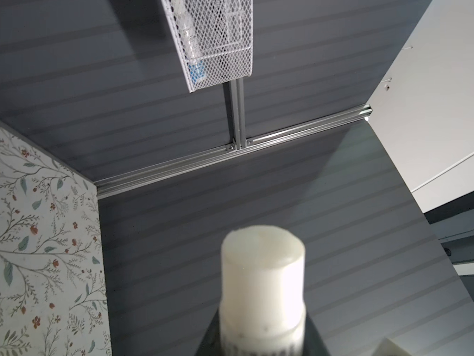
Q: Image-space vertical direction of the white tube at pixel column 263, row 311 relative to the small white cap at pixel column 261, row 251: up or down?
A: down
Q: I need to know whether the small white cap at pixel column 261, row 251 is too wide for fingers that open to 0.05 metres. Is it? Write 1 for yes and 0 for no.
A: 0
